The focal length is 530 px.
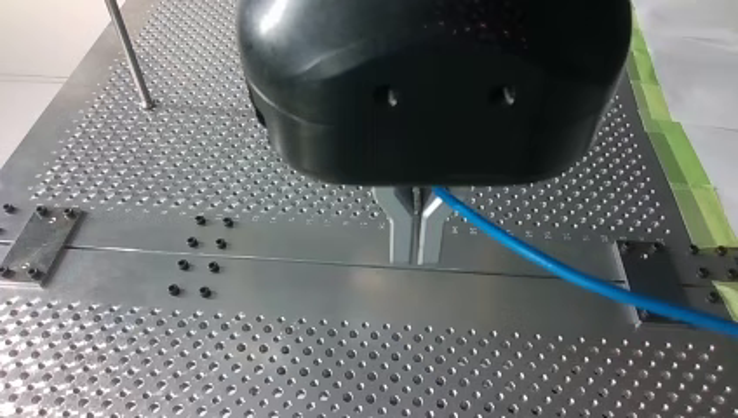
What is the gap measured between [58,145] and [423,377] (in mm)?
523

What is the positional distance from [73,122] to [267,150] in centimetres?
25.6

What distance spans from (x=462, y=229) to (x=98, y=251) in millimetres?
382

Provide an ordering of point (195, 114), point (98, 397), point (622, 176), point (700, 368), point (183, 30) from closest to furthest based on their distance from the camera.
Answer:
point (98, 397), point (700, 368), point (622, 176), point (195, 114), point (183, 30)

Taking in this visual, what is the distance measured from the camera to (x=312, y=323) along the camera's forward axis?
1.633 feet

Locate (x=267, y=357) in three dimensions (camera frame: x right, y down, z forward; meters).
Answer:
(-0.097, 0.118, 0.474)

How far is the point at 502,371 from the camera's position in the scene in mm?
470

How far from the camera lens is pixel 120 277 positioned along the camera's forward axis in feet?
1.730

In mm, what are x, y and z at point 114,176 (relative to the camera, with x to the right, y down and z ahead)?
(-304, -57, 618)

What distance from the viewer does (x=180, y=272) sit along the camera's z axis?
532 mm

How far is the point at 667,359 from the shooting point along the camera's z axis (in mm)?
481

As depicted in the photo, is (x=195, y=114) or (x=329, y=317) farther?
(x=195, y=114)

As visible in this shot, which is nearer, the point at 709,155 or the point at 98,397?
the point at 98,397

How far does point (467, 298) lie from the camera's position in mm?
520

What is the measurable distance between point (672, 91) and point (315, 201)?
0.537 metres

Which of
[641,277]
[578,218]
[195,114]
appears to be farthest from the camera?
[195,114]

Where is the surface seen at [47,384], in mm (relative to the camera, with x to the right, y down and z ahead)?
(-281, 136, 454)

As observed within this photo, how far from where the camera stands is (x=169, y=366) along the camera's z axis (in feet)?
1.546

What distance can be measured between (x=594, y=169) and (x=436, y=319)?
29.4cm

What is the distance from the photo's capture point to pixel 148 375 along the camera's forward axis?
1.516 feet

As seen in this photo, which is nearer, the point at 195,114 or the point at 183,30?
the point at 195,114

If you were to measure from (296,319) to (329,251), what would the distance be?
0.281ft

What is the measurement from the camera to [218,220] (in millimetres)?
577
